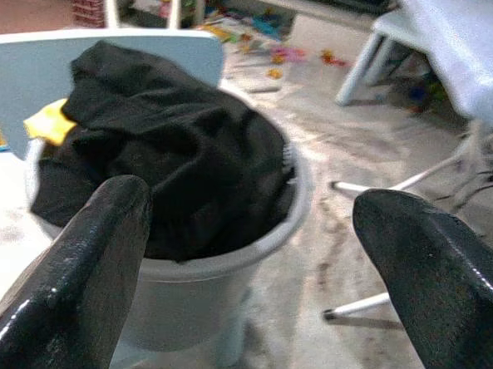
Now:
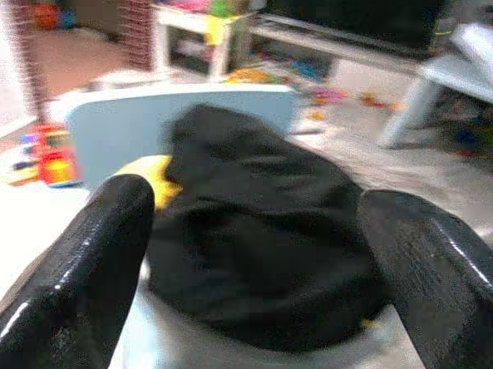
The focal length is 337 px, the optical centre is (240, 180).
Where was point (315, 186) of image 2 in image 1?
[196, 113]
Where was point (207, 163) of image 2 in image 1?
[103, 98]
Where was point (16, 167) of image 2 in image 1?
out of view
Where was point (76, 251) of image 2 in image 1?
on the gripper
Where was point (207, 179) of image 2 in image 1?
[100, 113]
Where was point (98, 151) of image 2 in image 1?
[11, 98]
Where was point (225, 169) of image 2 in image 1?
[119, 102]
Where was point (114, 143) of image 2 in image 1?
[28, 89]
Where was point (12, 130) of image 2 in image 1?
out of view
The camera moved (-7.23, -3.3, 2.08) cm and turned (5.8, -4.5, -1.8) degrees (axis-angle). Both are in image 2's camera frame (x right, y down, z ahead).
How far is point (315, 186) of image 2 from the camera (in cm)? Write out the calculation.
Match in image 1: (196, 113)
Lens distortion: small
Corrected for the turn = (196, 113) rotated by (-5.8, 4.5, 1.8) degrees = (225, 147)
Shift in x = 225 − 315 = -90 px
Pixels from centre = 225 − 240 = -15 px
Depth = (focal length × move right − pixels from centre × move ahead) ÷ shift = (337 × (-7.23) − (-15) × 2.08) ÷ (-90) = (-2436.51 − (-31.2)) ÷ (-90) = -2405.31 ÷ (-90) = 26.7 cm
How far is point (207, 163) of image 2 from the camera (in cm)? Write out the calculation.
Match in image 1: (103, 98)
Lens distortion: small
Corrected for the turn = (103, 98) rotated by (-5.8, 4.5, 1.8) degrees = (137, 131)
Shift in x = 137 − 207 = -70 px
Pixels from centre = 137 − 240 = -103 px
Depth = (focal length × move right − pixels from centre × move ahead) ÷ shift = (337 × (-7.23) − (-103) × 2.08) ÷ (-70) = (-2436.51 − (-214.24)) ÷ (-70) = -2222.27 ÷ (-70) = 31.7 cm
